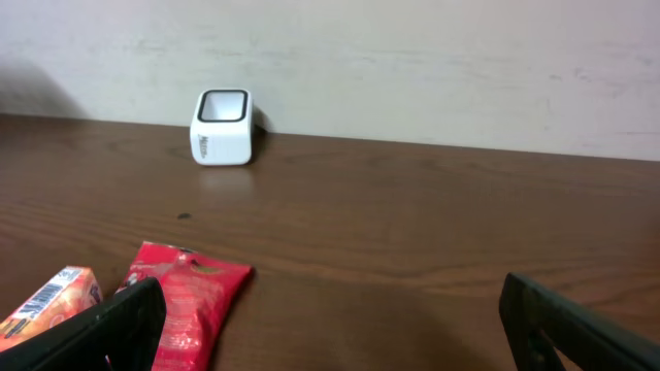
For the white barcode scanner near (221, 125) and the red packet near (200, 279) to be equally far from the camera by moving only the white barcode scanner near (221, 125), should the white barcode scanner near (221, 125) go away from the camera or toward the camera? Toward the camera
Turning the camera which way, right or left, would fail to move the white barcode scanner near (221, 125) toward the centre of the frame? Right
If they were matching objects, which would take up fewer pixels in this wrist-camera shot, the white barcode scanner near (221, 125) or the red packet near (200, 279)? The white barcode scanner
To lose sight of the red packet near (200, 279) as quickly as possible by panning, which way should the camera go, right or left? Right
